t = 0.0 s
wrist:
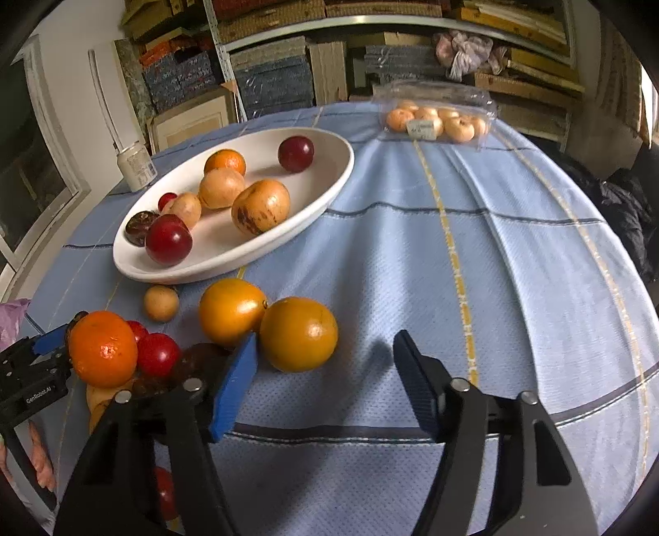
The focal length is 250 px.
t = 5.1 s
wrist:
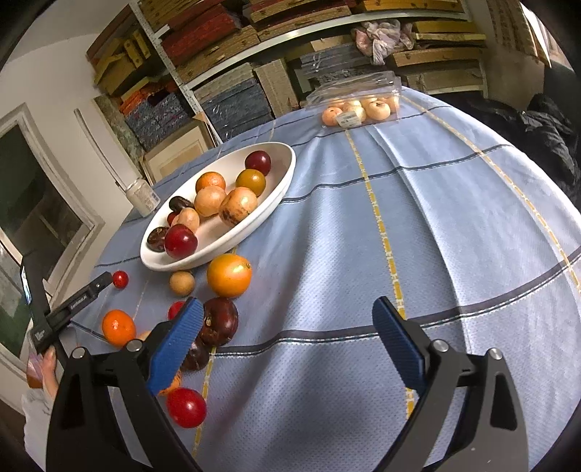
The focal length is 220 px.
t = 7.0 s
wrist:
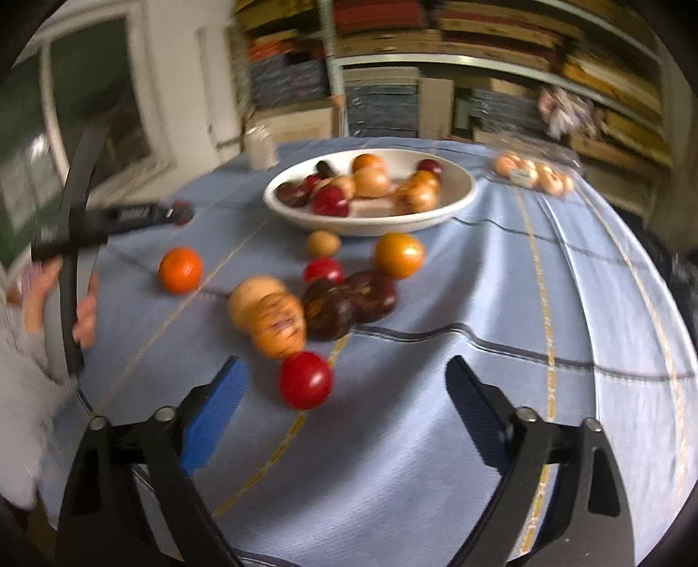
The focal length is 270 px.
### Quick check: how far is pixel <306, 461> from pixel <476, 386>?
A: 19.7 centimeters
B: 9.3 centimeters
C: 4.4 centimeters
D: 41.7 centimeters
B: 9.3 centimeters

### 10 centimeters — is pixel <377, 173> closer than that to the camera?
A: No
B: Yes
A: No

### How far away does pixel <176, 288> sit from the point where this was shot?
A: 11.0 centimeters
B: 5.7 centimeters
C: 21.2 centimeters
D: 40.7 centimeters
C: 21.2 centimeters

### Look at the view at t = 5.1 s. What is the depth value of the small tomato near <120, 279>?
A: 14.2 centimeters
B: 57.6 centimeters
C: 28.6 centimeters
C: 28.6 centimeters

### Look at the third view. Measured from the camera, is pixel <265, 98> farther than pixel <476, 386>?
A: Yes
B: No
A: Yes

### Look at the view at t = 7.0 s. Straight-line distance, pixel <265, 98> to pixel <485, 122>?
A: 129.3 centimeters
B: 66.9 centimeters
A: 129.3 centimeters

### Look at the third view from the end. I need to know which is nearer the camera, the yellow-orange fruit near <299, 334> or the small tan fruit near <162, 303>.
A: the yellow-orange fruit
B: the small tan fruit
A: the yellow-orange fruit

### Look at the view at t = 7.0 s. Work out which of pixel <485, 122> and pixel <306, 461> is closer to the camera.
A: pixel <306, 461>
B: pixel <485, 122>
A: pixel <306, 461>

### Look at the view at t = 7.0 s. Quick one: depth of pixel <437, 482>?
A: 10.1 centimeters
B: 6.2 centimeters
A: 10.1 centimeters

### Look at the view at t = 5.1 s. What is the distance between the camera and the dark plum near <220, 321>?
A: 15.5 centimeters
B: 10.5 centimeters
A: 15.5 centimeters

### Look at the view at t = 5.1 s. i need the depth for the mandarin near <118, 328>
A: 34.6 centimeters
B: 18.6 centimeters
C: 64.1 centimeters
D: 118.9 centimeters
B: 18.6 centimeters

